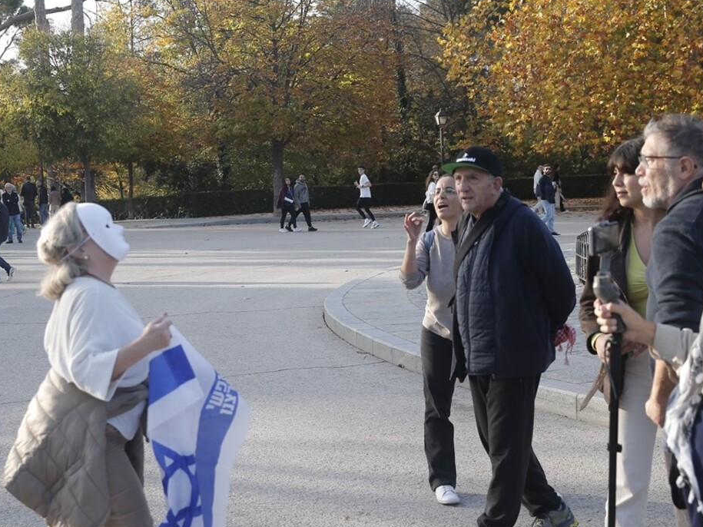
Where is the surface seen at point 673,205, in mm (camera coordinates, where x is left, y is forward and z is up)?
(-1096, 3409, 198)

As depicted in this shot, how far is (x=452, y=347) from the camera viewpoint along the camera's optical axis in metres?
4.93

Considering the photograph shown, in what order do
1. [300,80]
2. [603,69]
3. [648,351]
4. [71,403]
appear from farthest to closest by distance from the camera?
[300,80], [603,69], [648,351], [71,403]

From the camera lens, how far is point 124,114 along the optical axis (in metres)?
36.9

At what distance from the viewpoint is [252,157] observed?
141 feet

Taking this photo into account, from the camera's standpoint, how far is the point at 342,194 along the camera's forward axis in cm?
4087

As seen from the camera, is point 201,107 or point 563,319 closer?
point 563,319

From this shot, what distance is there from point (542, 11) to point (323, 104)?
18917 mm

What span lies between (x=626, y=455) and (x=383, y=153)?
3804 cm

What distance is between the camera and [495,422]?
438cm

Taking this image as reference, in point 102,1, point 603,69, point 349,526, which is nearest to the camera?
point 349,526

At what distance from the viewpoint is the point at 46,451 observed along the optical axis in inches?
123

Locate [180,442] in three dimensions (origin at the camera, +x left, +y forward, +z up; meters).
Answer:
(0.53, 3.13, -0.56)

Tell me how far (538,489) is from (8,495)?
9.55ft

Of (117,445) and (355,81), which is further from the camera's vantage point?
(355,81)

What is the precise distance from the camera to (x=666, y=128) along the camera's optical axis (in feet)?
11.5

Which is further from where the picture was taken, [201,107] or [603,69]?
[201,107]

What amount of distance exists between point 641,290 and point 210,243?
70.1 ft

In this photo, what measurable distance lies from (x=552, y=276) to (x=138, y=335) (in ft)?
6.53

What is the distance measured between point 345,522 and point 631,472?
1612 millimetres

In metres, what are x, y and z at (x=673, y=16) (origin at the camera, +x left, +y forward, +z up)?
(-5.69, 17.67, 4.36)

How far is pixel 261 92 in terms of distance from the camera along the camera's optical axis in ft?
121

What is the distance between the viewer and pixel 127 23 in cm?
5078
